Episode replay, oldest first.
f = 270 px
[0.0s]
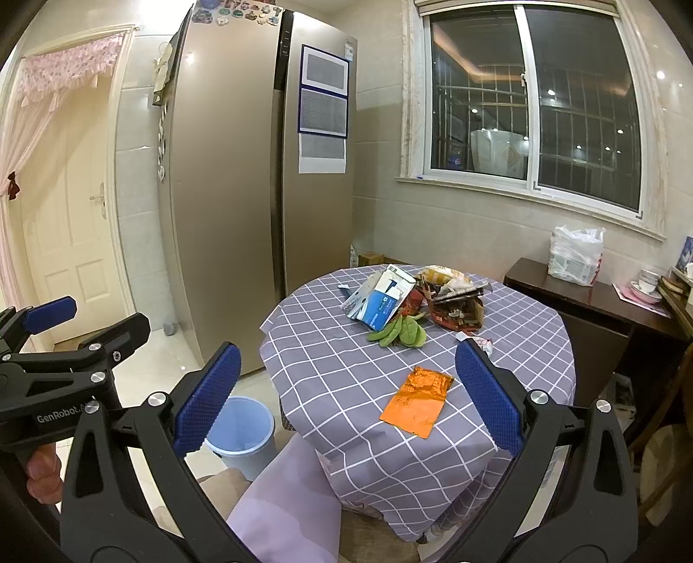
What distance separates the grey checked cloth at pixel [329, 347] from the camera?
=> 14.8 inches
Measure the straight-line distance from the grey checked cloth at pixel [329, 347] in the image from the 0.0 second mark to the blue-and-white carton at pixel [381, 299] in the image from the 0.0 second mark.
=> 4.5 inches
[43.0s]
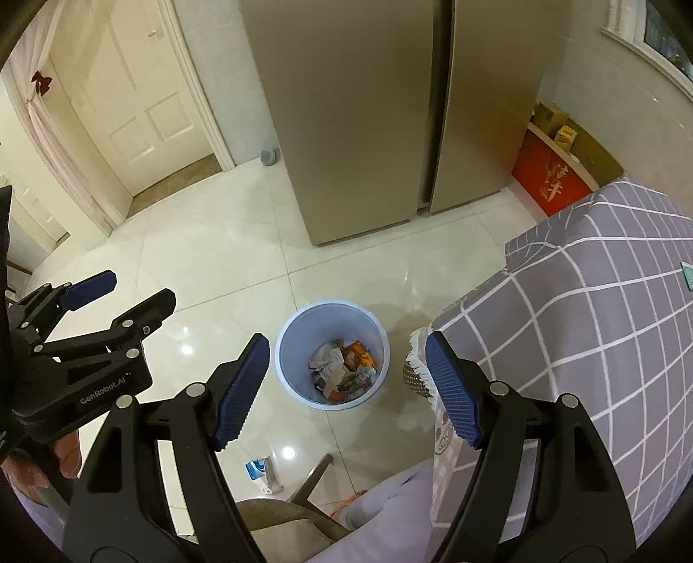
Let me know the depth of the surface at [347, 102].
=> 21.2 inches
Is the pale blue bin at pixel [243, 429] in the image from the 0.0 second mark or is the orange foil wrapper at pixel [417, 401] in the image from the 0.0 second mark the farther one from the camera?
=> the pale blue bin
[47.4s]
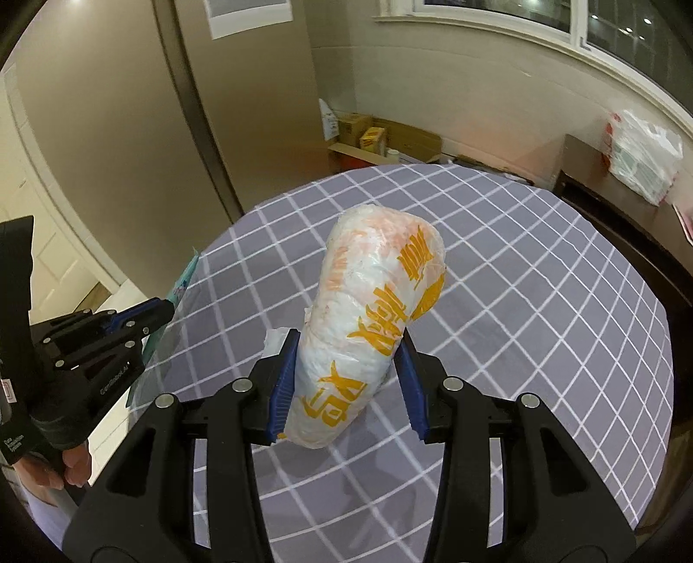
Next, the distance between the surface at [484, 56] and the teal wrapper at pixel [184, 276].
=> 42.8 inches
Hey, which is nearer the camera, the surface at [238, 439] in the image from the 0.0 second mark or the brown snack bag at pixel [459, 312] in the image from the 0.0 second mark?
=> the brown snack bag at pixel [459, 312] in the image from the 0.0 second mark
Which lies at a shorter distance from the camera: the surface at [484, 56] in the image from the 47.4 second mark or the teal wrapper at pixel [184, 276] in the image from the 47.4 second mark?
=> the teal wrapper at pixel [184, 276] in the image from the 47.4 second mark
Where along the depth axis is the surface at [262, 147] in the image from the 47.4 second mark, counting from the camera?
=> 31.7 inches
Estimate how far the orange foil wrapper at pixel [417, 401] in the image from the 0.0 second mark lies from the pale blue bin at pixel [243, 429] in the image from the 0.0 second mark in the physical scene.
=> 32.9 inches
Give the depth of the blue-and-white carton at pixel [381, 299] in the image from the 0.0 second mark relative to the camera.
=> 16.8 inches
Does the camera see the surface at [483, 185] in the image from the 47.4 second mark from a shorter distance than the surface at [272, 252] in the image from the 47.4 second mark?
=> no
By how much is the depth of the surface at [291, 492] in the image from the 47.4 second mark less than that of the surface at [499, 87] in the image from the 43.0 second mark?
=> 17.8 inches
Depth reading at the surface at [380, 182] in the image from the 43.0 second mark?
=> 31.2 inches
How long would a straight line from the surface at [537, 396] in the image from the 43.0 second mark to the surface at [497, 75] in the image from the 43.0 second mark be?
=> 33.1 inches
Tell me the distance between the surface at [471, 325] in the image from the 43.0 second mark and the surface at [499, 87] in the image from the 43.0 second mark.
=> 32.1 inches
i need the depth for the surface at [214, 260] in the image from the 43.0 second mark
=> 39.8 inches
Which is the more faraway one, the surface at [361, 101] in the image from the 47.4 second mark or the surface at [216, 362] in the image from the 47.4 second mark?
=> the surface at [361, 101] in the image from the 47.4 second mark
